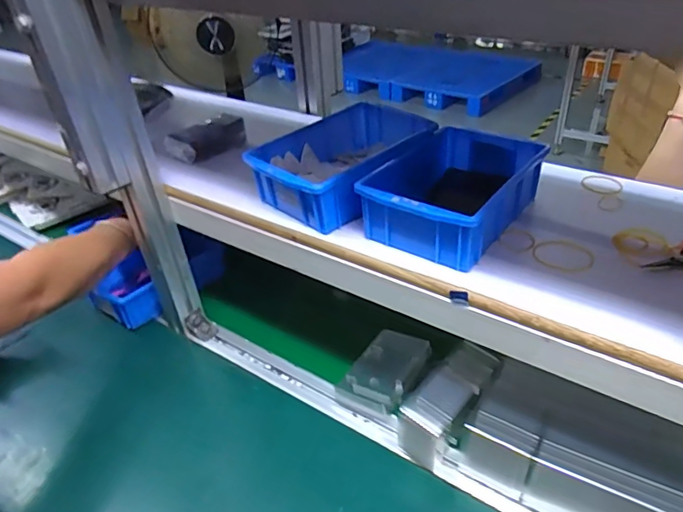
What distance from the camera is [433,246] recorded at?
47.5cm

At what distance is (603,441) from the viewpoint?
1.571 ft

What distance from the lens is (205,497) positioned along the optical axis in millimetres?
560

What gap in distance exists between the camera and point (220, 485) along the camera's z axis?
0.570m

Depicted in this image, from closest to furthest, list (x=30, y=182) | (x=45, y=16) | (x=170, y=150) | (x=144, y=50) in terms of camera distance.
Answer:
(x=45, y=16) < (x=170, y=150) < (x=30, y=182) < (x=144, y=50)

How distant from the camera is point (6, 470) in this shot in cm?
59.7

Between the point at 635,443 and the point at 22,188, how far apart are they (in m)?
1.240

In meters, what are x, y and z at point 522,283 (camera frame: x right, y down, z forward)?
(0.167, 0.026, 0.451)

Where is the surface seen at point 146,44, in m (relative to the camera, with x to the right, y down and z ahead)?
(-0.571, -0.626, 1.518)

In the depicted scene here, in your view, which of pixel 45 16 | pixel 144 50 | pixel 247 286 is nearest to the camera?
pixel 45 16

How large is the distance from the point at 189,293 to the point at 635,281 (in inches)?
22.79

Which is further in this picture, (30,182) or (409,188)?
(30,182)

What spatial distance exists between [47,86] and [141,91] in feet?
1.132

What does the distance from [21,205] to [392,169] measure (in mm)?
932

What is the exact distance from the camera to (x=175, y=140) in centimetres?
73.0

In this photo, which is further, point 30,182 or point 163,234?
point 30,182

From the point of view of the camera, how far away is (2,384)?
2.457 feet

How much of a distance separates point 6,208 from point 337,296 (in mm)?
755

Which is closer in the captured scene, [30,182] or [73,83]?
[73,83]

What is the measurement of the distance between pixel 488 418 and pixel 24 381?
0.660 m

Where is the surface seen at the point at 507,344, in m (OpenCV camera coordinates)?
(0.197, 0.105, 0.579)

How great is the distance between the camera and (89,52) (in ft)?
1.793

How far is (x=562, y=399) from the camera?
536 mm
